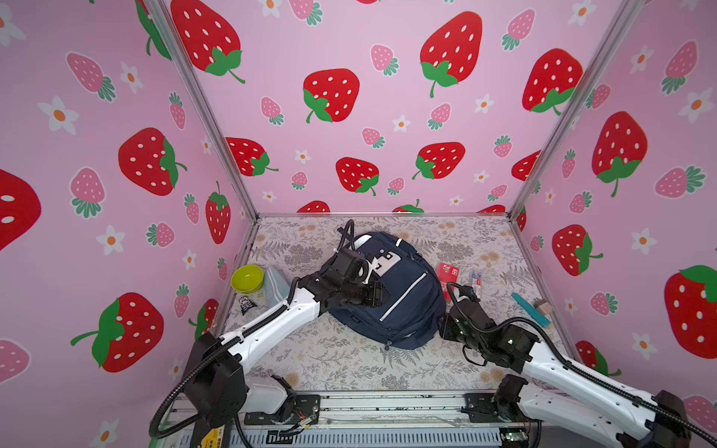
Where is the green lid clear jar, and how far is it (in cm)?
(254, 277), 99.5 cm
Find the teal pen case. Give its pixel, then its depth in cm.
(521, 301), 96.9 cm
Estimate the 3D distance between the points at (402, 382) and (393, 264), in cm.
37.9
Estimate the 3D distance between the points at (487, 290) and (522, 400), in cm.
42.9
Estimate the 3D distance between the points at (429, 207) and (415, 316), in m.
0.579
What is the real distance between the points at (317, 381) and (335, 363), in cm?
6.9
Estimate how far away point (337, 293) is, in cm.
59.2
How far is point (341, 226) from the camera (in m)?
1.207
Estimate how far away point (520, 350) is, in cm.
53.7
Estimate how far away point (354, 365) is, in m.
0.834
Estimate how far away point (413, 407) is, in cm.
77.1
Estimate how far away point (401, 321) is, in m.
0.847
